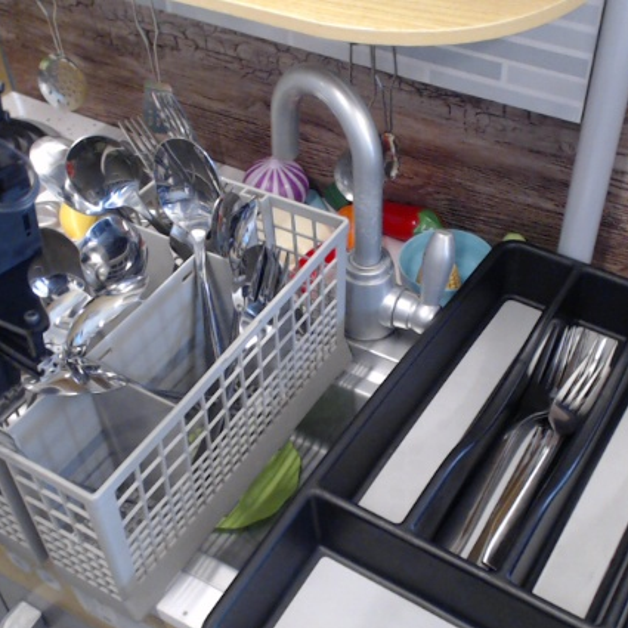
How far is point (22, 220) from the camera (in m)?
0.365
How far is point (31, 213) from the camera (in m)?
0.367
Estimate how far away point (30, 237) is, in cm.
37.3
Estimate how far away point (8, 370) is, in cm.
40.0
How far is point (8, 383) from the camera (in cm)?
40.4
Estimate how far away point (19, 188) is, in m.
0.356
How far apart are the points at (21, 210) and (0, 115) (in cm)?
3.8
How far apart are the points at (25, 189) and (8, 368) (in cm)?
8.6
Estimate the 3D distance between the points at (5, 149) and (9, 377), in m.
0.105
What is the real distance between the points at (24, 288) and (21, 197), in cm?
3.7
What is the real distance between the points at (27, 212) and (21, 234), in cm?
1.0
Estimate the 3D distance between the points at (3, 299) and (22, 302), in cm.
0.8
